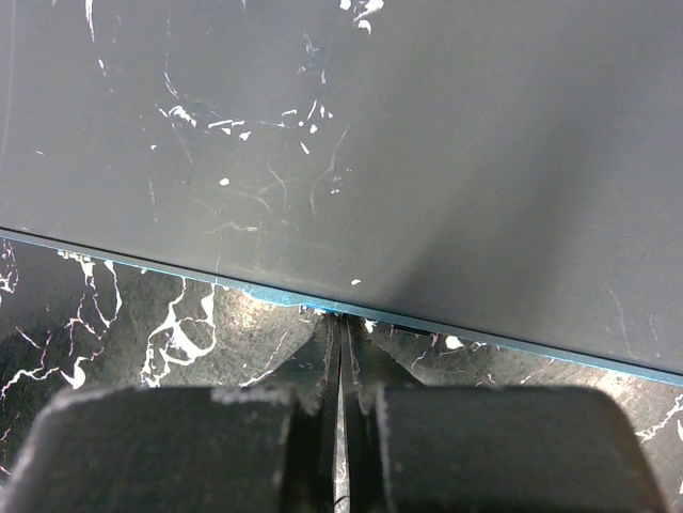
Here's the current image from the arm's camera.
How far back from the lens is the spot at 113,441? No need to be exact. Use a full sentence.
The camera is separated from the spot at 113,441 by 0.03 meters.
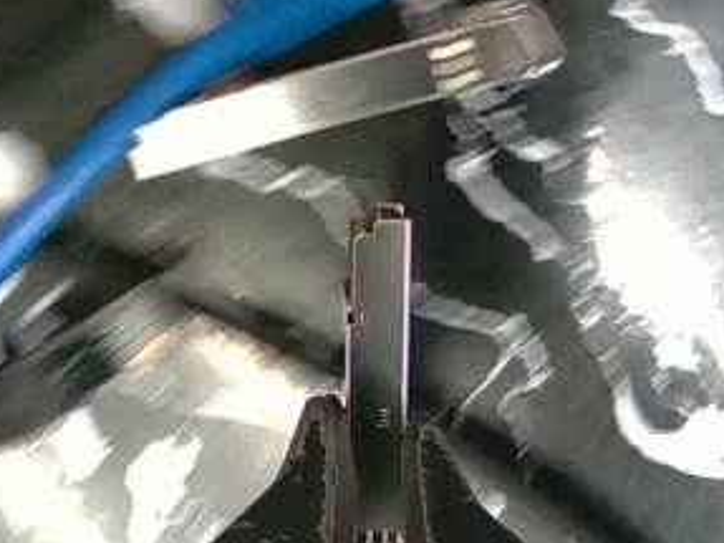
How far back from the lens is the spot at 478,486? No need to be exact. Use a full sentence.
The camera is separated from the spot at 478,486 by 0.18 meters.
